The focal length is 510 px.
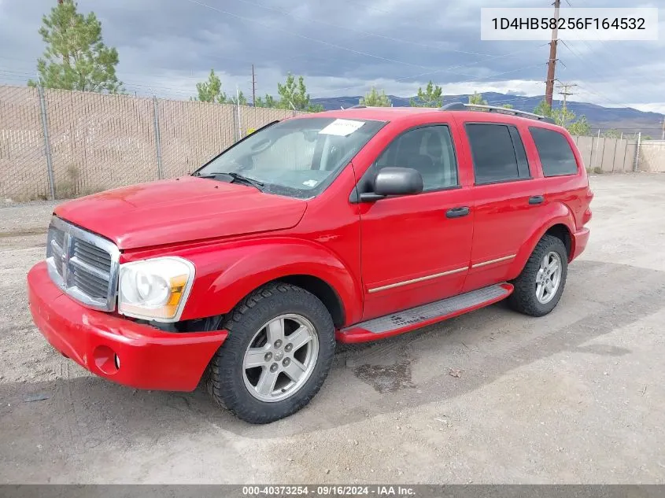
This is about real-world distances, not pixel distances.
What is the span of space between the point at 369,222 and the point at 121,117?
12253mm

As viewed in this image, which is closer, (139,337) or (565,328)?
(139,337)

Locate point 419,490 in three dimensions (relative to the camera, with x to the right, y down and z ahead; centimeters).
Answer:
(43, 119, 253)

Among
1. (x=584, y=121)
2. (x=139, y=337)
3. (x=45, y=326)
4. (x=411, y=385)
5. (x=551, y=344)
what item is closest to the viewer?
(x=139, y=337)

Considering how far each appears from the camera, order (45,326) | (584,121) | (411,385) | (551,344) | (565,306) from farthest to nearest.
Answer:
1. (584,121)
2. (565,306)
3. (551,344)
4. (411,385)
5. (45,326)

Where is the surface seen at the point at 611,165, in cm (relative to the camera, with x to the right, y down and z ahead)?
(1812, -541, 3338)

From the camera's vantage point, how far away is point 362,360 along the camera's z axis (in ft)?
12.9

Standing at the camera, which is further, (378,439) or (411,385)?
(411,385)

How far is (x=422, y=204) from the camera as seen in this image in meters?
3.62

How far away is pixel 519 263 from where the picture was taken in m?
4.62

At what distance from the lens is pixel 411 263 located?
3.63 metres

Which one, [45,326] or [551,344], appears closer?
[45,326]

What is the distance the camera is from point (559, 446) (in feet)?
9.55

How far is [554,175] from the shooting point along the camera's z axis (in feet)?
16.2

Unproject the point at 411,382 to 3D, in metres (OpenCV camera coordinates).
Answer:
(0.56, 0.94, 3.60)

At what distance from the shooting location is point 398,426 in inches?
120

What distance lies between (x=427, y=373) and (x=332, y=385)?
28.9 inches

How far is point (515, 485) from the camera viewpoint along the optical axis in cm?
259

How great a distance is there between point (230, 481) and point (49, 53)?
22.1m

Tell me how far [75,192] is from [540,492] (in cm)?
1324

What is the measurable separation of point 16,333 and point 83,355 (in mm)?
1843

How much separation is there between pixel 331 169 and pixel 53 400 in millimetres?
2261

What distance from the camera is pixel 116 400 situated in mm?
3213
